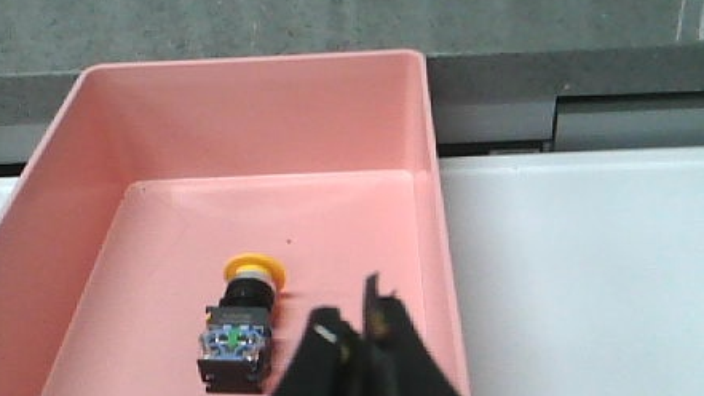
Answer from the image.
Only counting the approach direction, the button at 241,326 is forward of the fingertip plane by 27.6 cm.
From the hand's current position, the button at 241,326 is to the left.
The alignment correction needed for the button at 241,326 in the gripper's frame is 6.2 cm left and 17.4 cm down.
